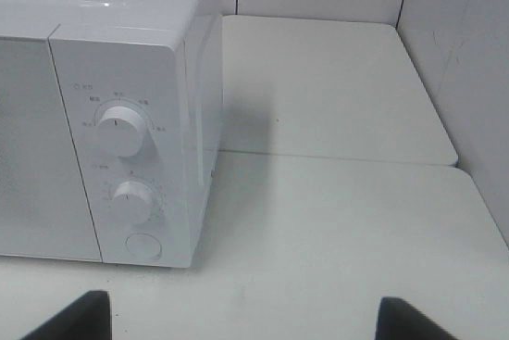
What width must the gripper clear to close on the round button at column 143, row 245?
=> 3.4 centimeters
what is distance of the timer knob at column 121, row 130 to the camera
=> 35.6 centimeters
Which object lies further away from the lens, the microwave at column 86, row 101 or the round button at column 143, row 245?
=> The round button
